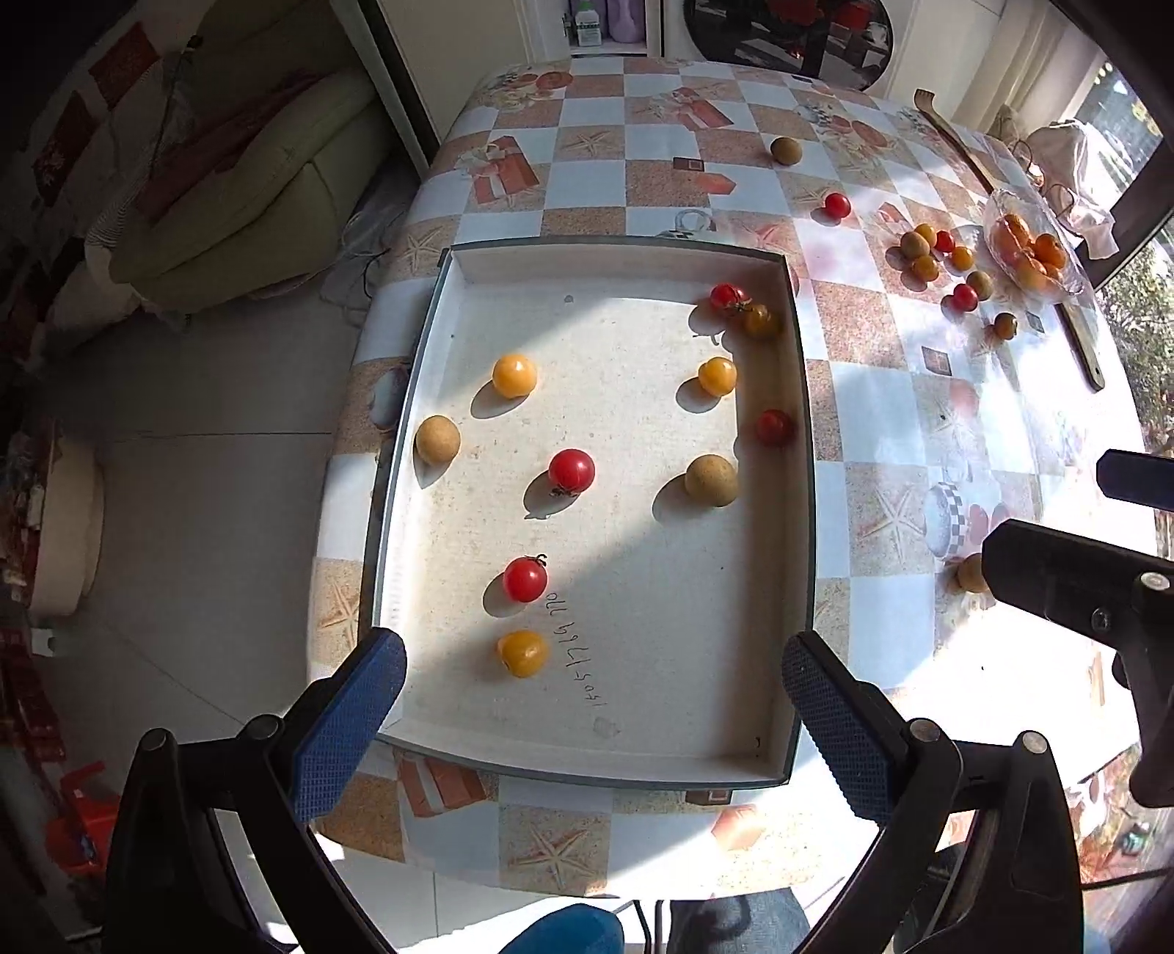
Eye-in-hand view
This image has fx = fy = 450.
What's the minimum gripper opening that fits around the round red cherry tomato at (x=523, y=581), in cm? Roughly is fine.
2
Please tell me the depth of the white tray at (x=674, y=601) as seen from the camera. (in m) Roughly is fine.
0.22
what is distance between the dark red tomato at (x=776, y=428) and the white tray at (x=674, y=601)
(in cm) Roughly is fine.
10
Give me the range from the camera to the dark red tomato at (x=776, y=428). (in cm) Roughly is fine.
22
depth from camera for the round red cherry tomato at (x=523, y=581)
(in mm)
212
